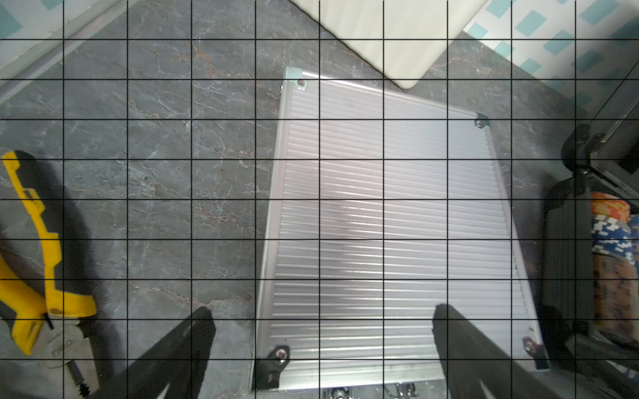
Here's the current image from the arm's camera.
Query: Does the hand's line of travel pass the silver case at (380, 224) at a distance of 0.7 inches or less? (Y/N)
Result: N
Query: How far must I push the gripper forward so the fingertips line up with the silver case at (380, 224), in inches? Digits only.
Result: 2.8
